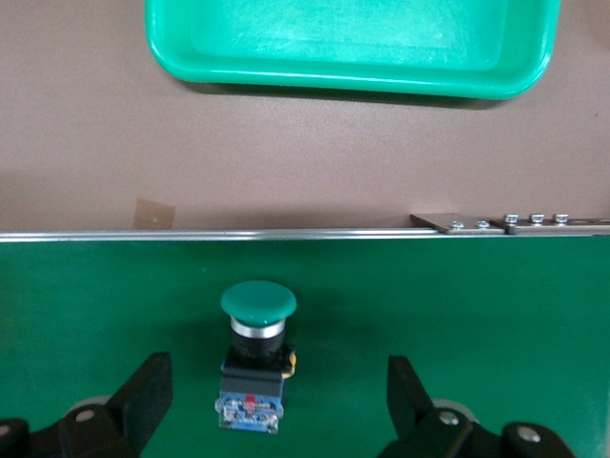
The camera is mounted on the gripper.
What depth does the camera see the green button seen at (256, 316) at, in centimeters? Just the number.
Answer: 18.5
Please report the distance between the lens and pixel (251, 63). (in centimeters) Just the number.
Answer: 23.8
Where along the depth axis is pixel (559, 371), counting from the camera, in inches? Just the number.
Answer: 8.6
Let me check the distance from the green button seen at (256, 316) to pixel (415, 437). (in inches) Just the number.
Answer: 4.1
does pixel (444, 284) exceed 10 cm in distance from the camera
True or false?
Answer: true
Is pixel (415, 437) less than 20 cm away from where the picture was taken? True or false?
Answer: true
